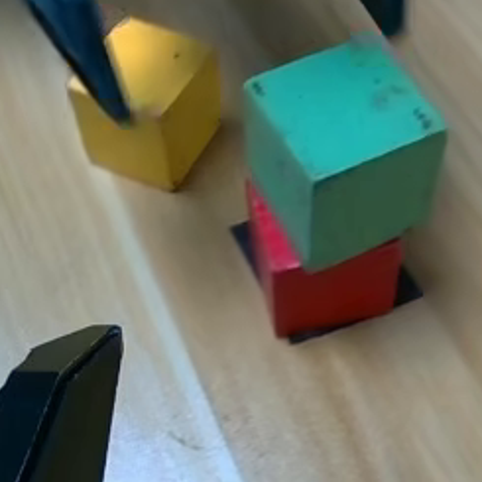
Should someone behind the camera, looking the same way, grab the red block @ [355, 290] with their left or right hand if they want to reach across their body?
Answer:
Left.
Which side edge of the image does the yellow block @ [172, 83] manage to be nearer to than the green block @ [347, 140], right or left?
Answer:
Left.
If a person looks straight into the lens, is the red block @ [355, 290] on their right side relative to the yellow block @ [172, 83]?
Answer:
No.
To reach the green block @ [347, 140] from the image centre, should the gripper move towards or away from the image's right edge?
Answer:
Towards.
